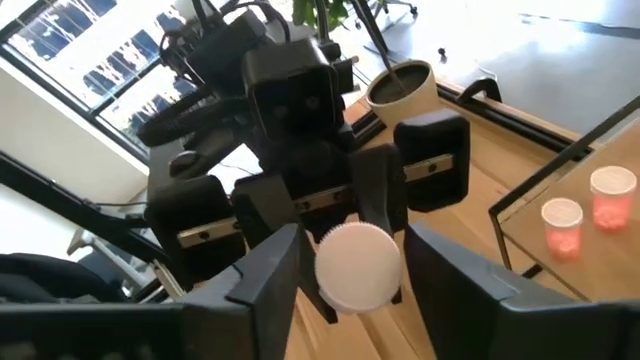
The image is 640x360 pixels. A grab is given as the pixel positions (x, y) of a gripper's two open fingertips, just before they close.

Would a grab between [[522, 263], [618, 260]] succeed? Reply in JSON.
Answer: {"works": false, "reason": "slips"}

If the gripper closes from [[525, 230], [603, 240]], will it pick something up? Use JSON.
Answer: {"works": true}

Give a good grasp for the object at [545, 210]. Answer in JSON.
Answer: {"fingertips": [[529, 231], [599, 234]]}

